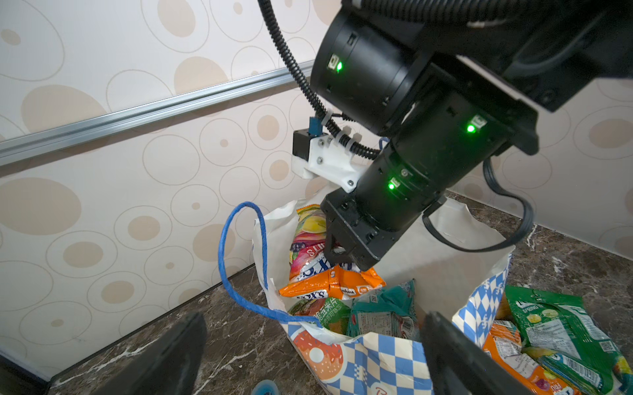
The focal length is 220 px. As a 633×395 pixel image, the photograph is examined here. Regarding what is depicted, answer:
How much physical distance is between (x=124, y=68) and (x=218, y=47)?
0.167 meters

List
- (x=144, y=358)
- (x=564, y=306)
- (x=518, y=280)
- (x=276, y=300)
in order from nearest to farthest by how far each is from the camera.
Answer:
(x=144, y=358)
(x=276, y=300)
(x=564, y=306)
(x=518, y=280)

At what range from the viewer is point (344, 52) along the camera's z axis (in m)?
0.130

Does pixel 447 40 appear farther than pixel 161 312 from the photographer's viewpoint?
No

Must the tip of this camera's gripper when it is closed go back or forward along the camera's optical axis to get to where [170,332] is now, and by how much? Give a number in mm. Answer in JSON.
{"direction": "back", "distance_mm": 17}

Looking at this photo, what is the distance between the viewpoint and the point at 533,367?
0.313 metres

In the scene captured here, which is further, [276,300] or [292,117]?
[292,117]

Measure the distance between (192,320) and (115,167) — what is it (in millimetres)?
492

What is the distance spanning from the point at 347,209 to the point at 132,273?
0.572m

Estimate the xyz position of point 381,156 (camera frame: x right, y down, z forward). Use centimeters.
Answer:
(5.3, -3.0, 17.5)

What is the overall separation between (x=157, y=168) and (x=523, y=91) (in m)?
0.559

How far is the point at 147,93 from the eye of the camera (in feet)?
1.347

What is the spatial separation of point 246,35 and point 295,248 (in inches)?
17.07

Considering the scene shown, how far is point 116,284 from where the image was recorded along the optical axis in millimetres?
501

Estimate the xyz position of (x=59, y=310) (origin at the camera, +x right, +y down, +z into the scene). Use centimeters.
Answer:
(-53.3, 22.3, 46.1)

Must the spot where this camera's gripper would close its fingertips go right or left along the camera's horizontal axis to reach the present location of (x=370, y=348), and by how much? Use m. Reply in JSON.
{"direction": "right", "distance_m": 0.042}

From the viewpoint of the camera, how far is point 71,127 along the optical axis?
35.8 cm

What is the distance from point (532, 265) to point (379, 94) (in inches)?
23.18

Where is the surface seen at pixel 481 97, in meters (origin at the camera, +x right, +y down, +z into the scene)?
(0.096, -0.053, 0.126)

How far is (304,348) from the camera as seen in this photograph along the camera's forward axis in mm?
189

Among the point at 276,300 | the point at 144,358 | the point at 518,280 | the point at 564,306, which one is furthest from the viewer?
the point at 518,280

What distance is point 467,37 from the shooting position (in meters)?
0.107

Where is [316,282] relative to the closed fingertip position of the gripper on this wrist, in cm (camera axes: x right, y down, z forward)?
(0.3, 4.0, 15.3)

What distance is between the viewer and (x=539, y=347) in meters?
0.337

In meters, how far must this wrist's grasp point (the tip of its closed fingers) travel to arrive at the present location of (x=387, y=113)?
0.117

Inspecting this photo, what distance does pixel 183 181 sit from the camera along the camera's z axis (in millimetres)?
500

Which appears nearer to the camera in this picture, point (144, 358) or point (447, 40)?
point (144, 358)
